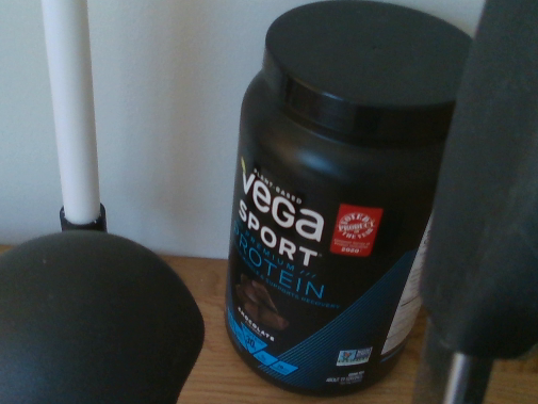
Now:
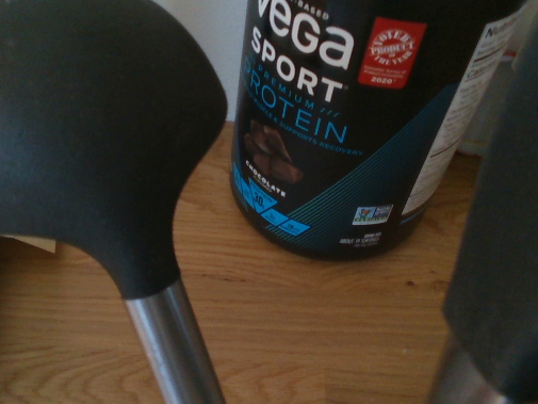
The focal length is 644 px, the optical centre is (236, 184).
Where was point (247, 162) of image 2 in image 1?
[239, 309]
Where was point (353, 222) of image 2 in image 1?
[337, 363]
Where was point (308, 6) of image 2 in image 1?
[284, 192]
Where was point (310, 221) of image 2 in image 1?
[298, 362]
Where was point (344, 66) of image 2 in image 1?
[317, 239]
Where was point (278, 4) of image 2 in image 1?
[259, 187]
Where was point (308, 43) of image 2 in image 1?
[286, 219]
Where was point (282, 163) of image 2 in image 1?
[270, 313]
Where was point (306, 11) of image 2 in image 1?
[282, 195]
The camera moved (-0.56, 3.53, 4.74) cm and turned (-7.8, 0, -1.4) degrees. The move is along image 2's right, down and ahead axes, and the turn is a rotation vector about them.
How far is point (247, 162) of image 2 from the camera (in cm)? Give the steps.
Same point in image 1: (239, 309)
Lens distortion: small
Corrected for the turn = (239, 309) rotated by (7.8, 0, 1.4) degrees = (237, 220)
Shift in y = 220 − 162 = 58 px
Pixels from centre = 220 − 184 = 36 px
Depth = (focal length × move down − pixels from centre × move ahead) / shift = (644 × 3.53 − 36 × 4.74) / 58 = (2273.32 − 170.64) / 58 = 2102.68 / 58 = 36.3 cm
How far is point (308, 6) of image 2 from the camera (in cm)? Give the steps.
Same point in image 1: (284, 192)
Lens distortion: small
Corrected for the turn = (284, 192) rotated by (7.8, 0, 1.4) degrees = (285, 105)
Shift in y = 105 − 6 = 99 px
Pixels from centre = 105 − 184 = -79 px
Depth = (focal length × move down − pixels from centre × move ahead) / shift = (644 × 3.53 − (-79) × 4.74) / 99 = (2273.32 − (-374.46)) / 99 = 2647.78 / 99 = 26.7 cm
